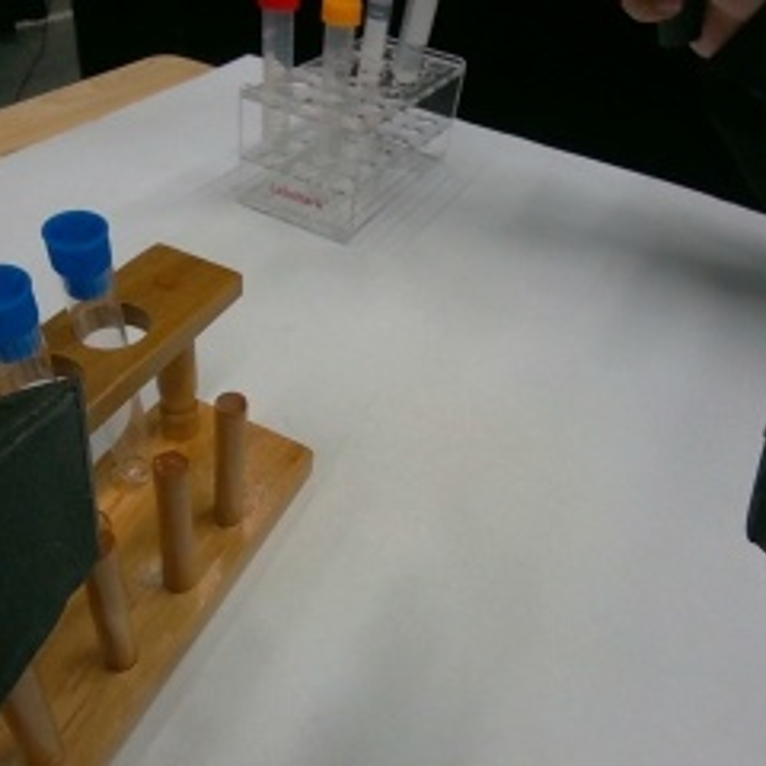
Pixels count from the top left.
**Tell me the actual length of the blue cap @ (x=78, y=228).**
roughly 0.9 inches

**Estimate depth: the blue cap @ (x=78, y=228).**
roughly 7.0 inches

